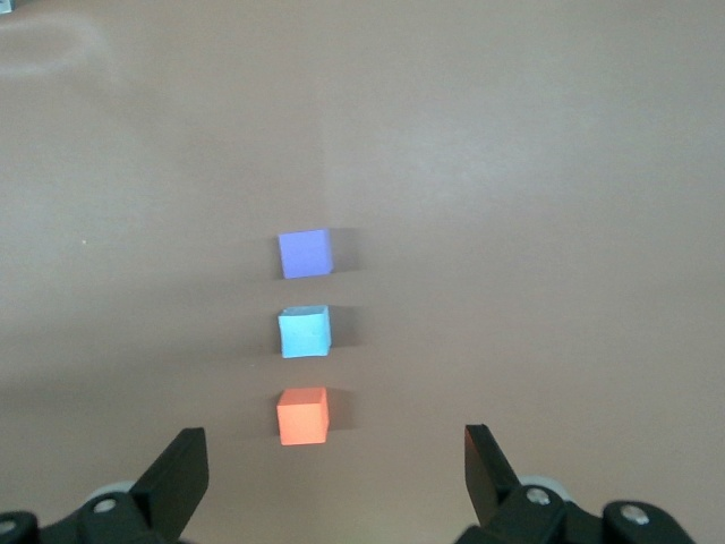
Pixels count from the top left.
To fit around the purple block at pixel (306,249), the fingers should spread 6.7 cm.
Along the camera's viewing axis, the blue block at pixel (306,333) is 60.9 cm out.
